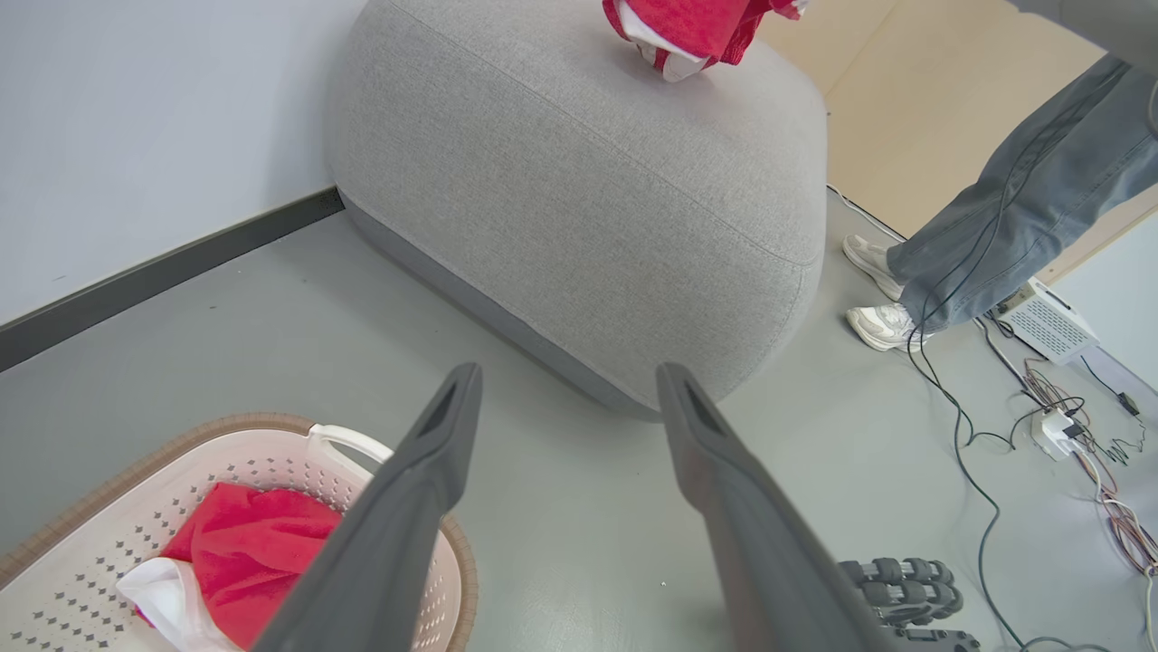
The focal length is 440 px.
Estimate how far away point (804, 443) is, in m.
0.737
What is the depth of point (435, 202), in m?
0.463
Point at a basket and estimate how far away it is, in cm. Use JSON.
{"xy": [147, 498], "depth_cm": 25.4}
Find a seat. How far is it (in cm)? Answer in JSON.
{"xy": [579, 180], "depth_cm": 40.0}
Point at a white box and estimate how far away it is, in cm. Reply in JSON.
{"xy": [1050, 321], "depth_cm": 152.7}
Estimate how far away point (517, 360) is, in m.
0.602
